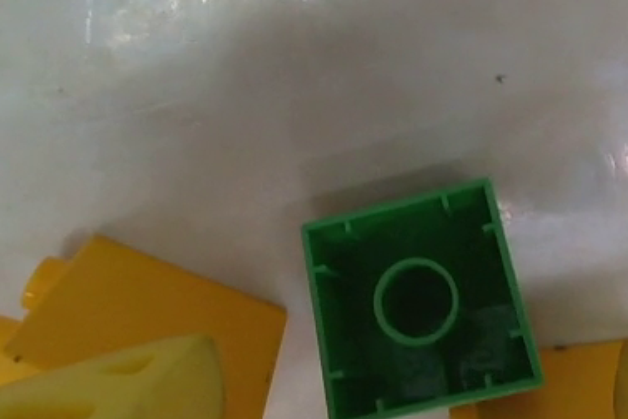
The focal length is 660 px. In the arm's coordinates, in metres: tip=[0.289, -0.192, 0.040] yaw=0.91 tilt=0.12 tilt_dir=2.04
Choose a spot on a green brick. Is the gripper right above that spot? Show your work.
Green brick: at (419, 315)
Going straight down, the gripper lands at: (411, 297)
Gap right in the image: about 0.001 m
Gap up in the image: about -0.004 m
Image right, in the arm's axes = (cos(yaw), sin(yaw)) = (cos(0.91), sin(0.91)) = (0.614, 0.790)
Image up, in the arm's axes = (-sin(yaw), cos(yaw)) = (-0.790, 0.614)
Move = gap right * image right + gap up * image up = 0.001 * (0.614, 0.790) + (-0.004) * (-0.790, 0.614) = (0.004, -0.002) m
Target = tip + move = (0.289, -0.192) + (0.004, -0.002) = (0.293, -0.194) m
Length of the move = sqrt(0.004^2 + (-0.002)^2) = 0.004 m
Lined up (within 0.02 m)? 0.004 < 0.02, so yes
